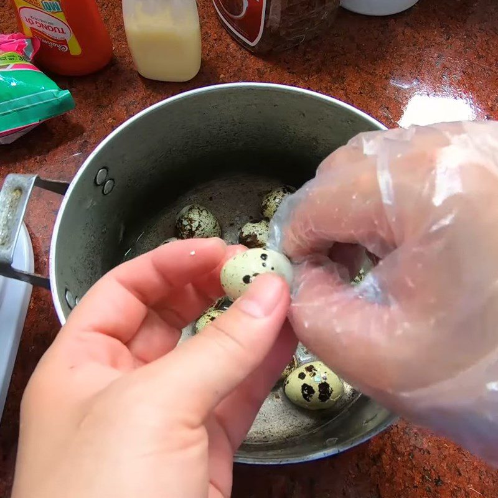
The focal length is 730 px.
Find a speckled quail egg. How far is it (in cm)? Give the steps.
Position in the image: (253, 269)
Endpoints: (221, 280), (288, 259)
Apparent size = sqrt((288 - 221)^2 + (280 - 259)^2) = 70 px
True size ≈ 3.1 cm
Distance from the camera = focal length * true size / apparent size = 730 * 3.1 / 70 = 32.3 cm
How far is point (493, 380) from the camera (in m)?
0.260
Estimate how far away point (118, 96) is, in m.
0.468
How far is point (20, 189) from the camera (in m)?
0.336
